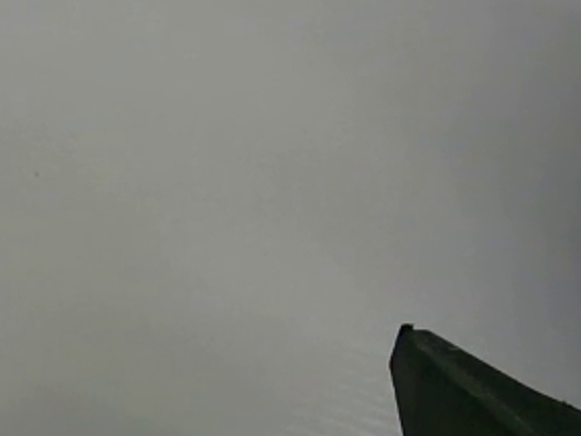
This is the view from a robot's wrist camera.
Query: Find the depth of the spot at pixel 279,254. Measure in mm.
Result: 291 mm or so.
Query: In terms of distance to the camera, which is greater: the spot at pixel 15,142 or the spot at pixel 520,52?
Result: My answer is the spot at pixel 520,52.
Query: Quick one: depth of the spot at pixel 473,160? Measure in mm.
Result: I'd say 324 mm.
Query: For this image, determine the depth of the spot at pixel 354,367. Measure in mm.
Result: The depth is 277 mm.
